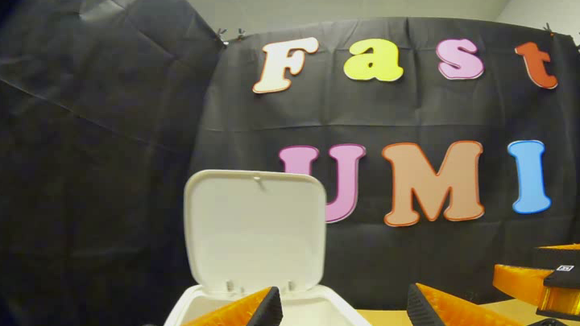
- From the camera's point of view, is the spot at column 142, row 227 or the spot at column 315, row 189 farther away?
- the spot at column 142, row 227
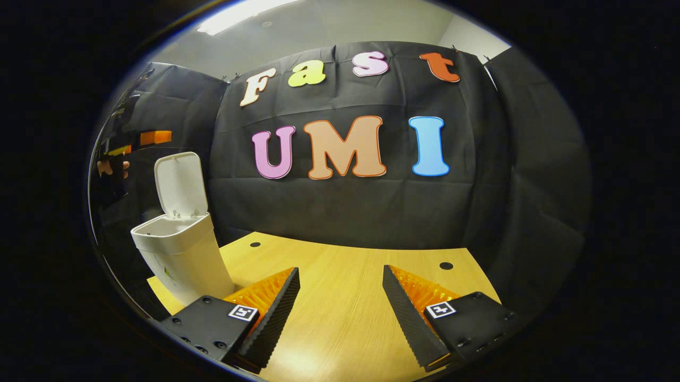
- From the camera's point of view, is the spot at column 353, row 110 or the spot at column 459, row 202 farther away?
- the spot at column 353, row 110
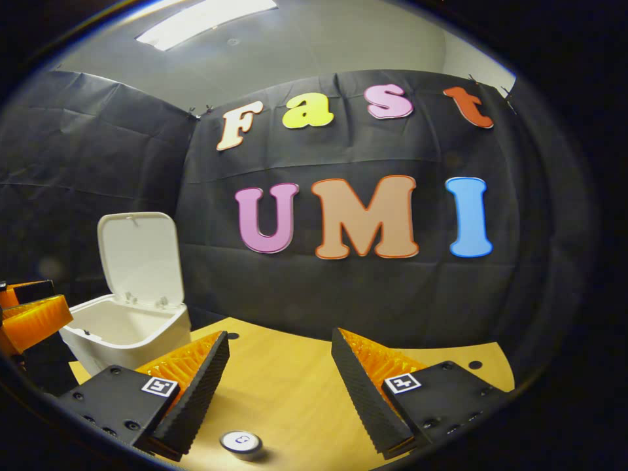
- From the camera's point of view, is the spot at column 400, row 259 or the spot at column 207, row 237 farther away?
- the spot at column 207, row 237
